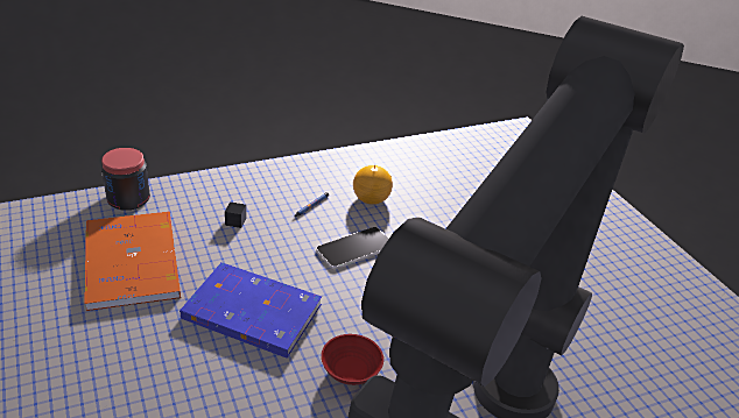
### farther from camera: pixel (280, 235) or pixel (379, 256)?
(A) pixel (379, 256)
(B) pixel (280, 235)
(B)

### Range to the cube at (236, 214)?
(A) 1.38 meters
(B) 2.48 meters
(A)

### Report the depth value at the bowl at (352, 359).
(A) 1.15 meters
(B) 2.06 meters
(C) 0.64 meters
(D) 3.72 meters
(A)

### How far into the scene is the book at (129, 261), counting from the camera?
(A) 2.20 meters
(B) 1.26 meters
(B)

